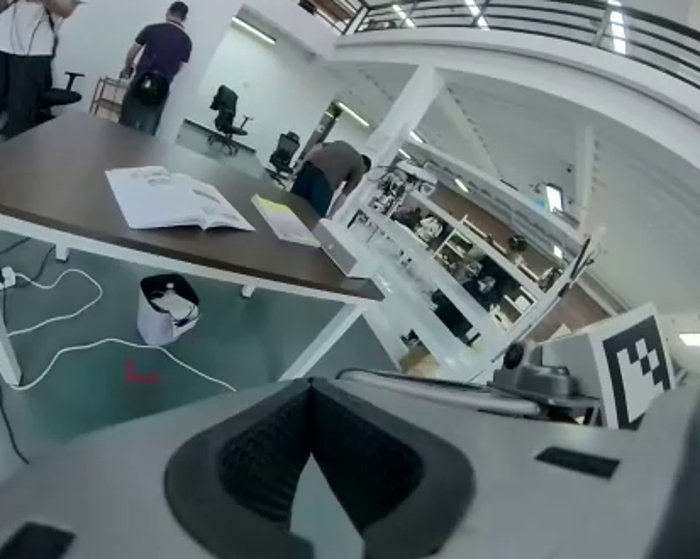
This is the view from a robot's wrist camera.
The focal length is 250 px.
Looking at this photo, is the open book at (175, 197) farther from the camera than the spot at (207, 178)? no
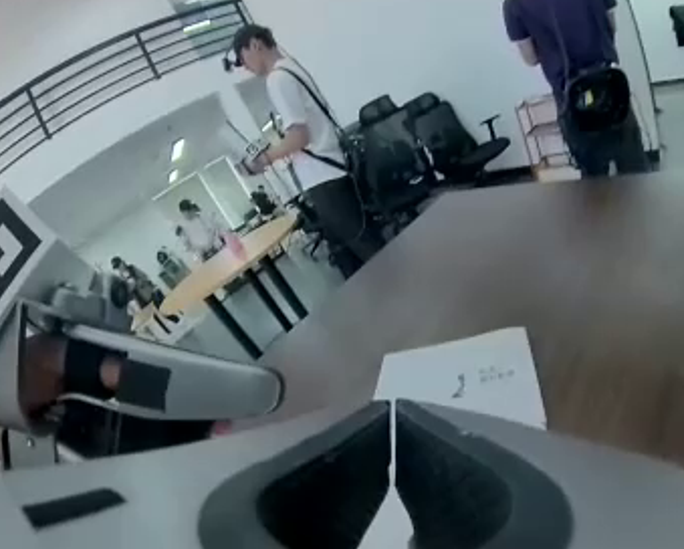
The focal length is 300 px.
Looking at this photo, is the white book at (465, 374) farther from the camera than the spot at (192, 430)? yes
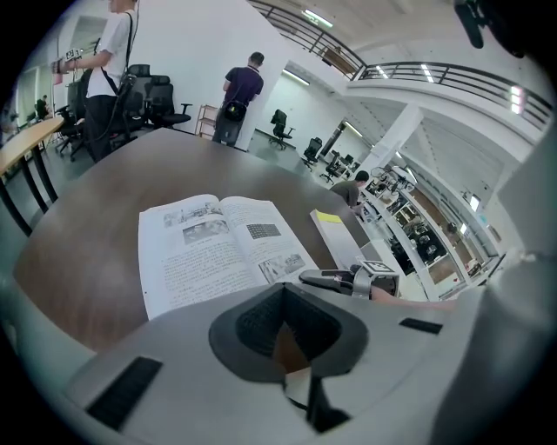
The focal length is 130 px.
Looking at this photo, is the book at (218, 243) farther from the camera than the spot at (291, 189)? no
